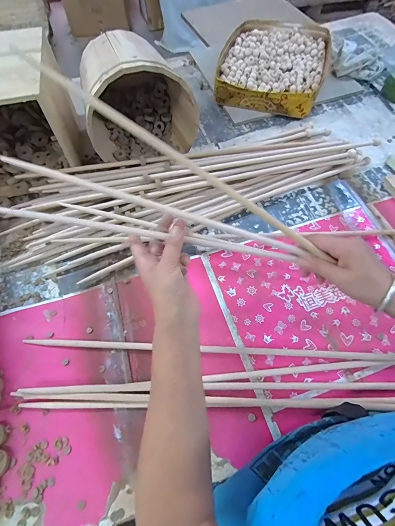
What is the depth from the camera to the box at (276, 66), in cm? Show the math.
Edges: (216, 68), (330, 68)
Actual size across the view ≈ 33.8 cm
Size in pixels = 330 − 216 = 114 px
Focal length ≈ 280 px
Depth = focal length × actual size / size in pixels = 280 × 33.8 / 114 = 83.0 cm
